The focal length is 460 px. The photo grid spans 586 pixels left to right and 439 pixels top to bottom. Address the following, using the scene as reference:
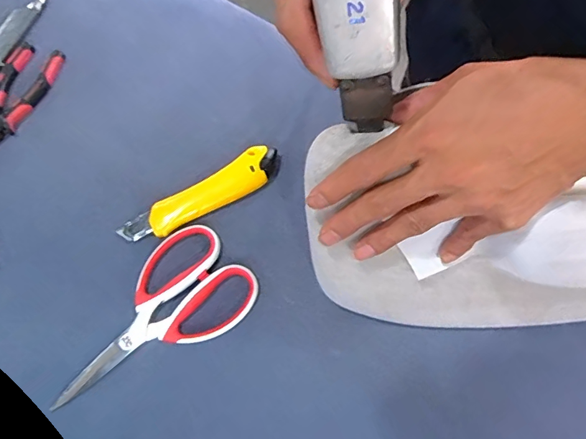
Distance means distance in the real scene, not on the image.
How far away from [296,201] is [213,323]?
137 millimetres

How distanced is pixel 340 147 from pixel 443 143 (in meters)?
0.064

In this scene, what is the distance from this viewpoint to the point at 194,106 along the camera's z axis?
50.6 centimetres

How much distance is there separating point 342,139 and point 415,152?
0.050m

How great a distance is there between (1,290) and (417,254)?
0.361m

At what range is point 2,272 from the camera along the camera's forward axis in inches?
16.47

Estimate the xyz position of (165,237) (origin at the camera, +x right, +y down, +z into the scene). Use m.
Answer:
(-0.118, 0.016, 0.430)

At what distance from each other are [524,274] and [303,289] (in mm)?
191

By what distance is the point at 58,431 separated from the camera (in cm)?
37.0

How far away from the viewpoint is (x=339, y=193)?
0.924 ft

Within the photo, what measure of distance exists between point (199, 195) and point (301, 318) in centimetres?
15.0

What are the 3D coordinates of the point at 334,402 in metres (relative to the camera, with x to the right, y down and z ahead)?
(0.036, 0.156, 0.394)

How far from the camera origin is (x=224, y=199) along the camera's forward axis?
0.444 m

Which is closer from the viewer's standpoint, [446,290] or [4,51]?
[446,290]

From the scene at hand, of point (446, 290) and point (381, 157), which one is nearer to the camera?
point (381, 157)

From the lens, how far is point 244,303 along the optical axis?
0.409 metres

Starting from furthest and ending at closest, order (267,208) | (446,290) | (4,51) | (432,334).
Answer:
(4,51)
(267,208)
(432,334)
(446,290)

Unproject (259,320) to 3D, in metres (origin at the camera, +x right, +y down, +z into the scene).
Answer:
(-0.030, 0.089, 0.409)

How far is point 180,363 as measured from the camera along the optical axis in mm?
398

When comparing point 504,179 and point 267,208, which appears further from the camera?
point 267,208

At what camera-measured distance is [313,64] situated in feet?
0.875

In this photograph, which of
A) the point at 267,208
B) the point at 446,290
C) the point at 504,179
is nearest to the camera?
the point at 504,179

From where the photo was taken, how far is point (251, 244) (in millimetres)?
433
